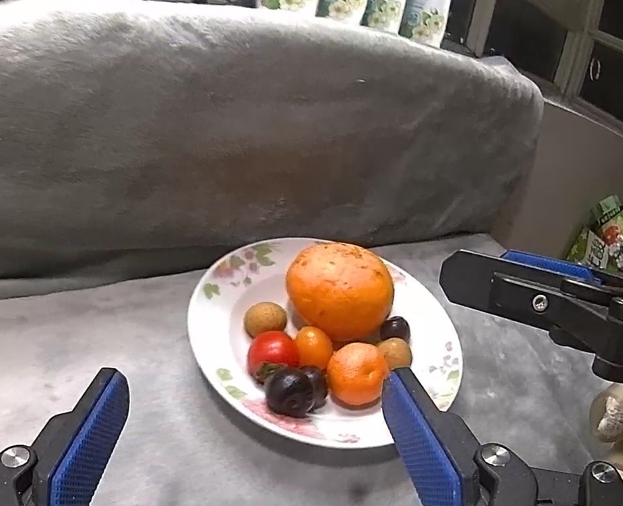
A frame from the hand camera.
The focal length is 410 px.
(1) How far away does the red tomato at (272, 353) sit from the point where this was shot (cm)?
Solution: ~22.9 centimeters
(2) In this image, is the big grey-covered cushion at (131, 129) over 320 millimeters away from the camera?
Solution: no
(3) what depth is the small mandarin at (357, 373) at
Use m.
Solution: ~0.227 meters
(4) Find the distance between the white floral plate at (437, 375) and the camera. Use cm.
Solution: ~25.0 centimeters
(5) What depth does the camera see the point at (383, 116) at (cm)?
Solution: ~31.6 centimeters
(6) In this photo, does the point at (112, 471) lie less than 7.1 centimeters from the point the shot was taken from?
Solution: no
